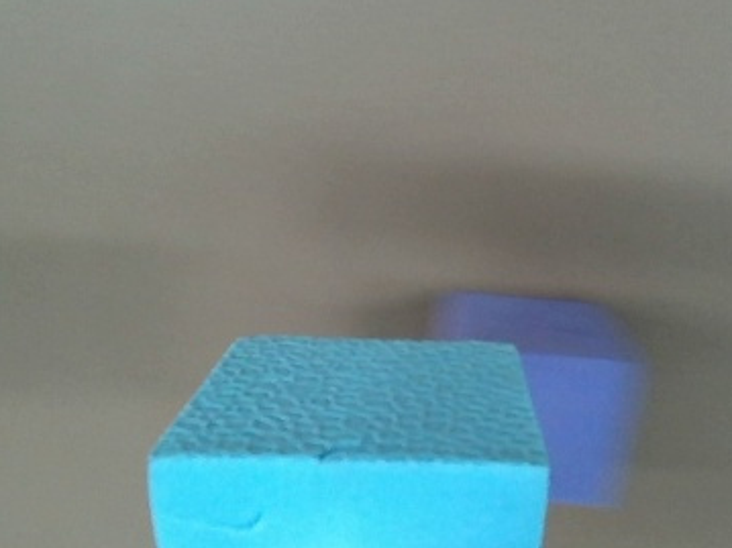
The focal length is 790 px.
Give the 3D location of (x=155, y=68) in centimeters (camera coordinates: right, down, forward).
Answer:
(-8.1, -8.0, 31.2)

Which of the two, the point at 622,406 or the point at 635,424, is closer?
the point at 622,406

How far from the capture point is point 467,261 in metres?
0.326

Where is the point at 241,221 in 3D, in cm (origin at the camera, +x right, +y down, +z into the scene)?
(-5.0, -2.2, 32.8)

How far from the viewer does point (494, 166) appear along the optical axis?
0.313 meters

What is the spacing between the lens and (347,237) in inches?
12.87

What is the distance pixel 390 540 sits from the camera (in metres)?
0.112

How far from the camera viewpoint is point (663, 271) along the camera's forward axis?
0.321 meters

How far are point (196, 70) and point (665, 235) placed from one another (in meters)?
0.199

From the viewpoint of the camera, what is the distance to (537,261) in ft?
1.062

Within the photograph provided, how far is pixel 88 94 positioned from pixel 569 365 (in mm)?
212

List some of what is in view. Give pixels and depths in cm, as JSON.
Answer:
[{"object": "block", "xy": [347, 496], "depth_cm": 11.0}]

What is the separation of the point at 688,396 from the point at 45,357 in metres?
0.282

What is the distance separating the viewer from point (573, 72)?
0.299m

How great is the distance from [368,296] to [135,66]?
0.129 metres

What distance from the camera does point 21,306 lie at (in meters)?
0.347

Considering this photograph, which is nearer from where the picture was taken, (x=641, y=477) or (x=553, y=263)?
(x=553, y=263)

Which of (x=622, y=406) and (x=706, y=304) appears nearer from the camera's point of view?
(x=622, y=406)
